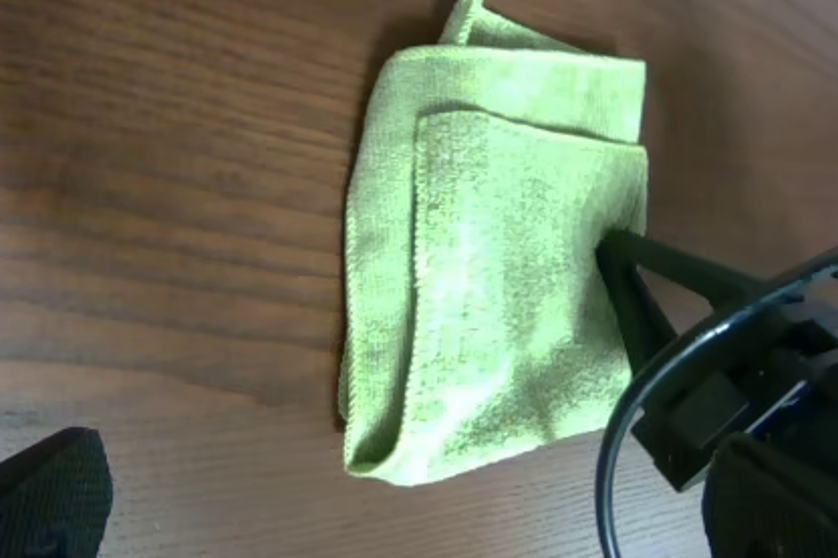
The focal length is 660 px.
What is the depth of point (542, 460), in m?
0.312
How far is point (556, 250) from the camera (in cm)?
28.3
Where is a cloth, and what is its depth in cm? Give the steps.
Location: (500, 164)
Endpoints: (480, 465), (507, 20)
Span in pixels = √((507 - 480)² + (465 - 20)²) = 446 px
Physical span ≈ 18.5 cm
Distance = focal length × physical span / span in pixels = 660 × 18.5 / 446 = 27.4 cm
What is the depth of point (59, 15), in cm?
18.6
